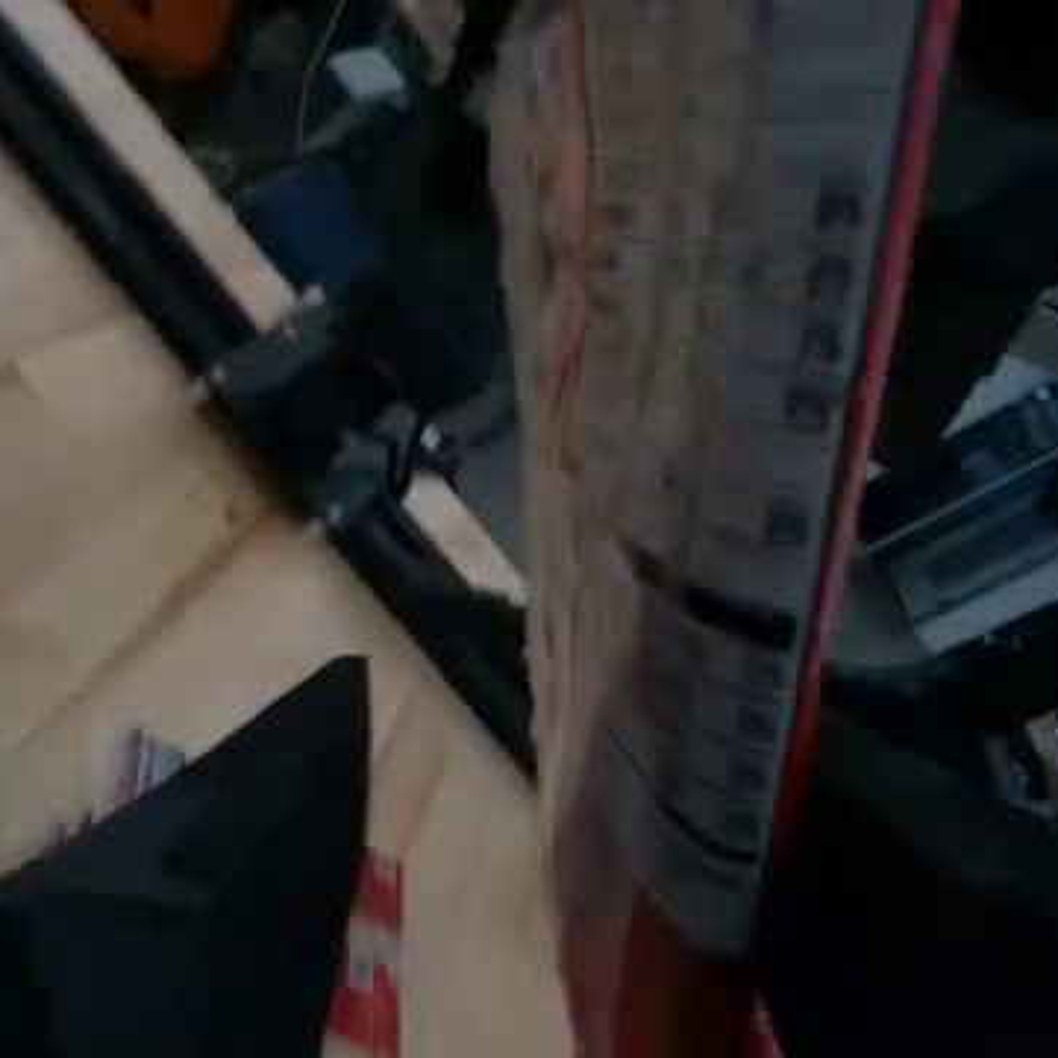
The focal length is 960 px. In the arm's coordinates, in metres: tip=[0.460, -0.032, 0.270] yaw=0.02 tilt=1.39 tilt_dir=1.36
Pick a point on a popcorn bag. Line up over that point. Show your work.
Popcorn bag: at (709, 121)
Where the gripper would land: left of the picture
Offset right in the picture ≈ -0.045 m (measured parallel to the ground, though from here the point appears right of the landing spot)
Offset up in the picture ≈ -0.010 m
Picture right, in the arm's axes = (cos(yaw), sin(yaw)) = (cos(0.02), sin(0.02)) = (1.000, 0.020)
Picture up, in the arm's axes = (-sin(yaw), cos(yaw)) = (-0.020, 1.000)
Move = offset right × picture right + offset up × picture up = -0.045 × (1.000, 0.020) + (-0.010) × (-0.020, 1.000) = (-0.045, -0.011) m
Target = tip + move = (0.460, -0.032) + (-0.045, -0.011) = (0.415, -0.043) m
Distance to move = √((-0.045)² + (-0.011)²) = 0.046 m
Lined up to begin with (within 0.02 m)? 0.046 ≥ 0.02, so no
